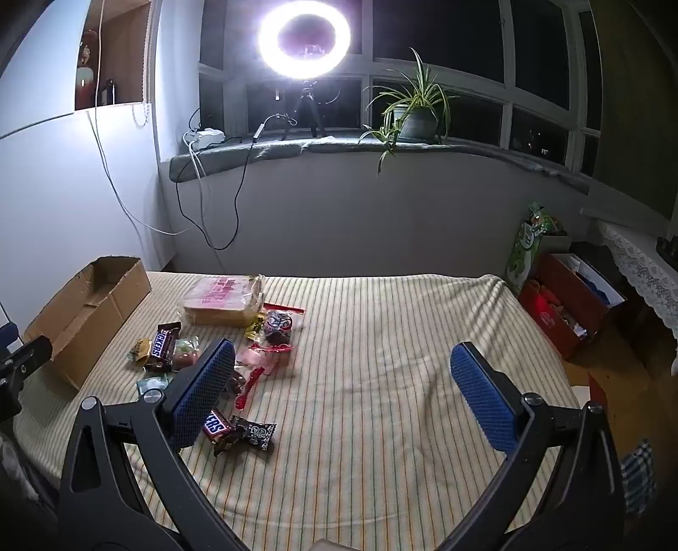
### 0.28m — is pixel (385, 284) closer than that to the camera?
no

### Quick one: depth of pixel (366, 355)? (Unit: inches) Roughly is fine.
roughly 11in

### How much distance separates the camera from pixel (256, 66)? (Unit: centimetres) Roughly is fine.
roughly 103cm

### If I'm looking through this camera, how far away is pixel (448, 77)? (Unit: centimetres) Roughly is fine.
roughly 107cm

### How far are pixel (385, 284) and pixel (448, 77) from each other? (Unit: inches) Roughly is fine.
roughly 54in

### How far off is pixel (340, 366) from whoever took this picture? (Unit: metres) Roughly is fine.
roughly 0.28m

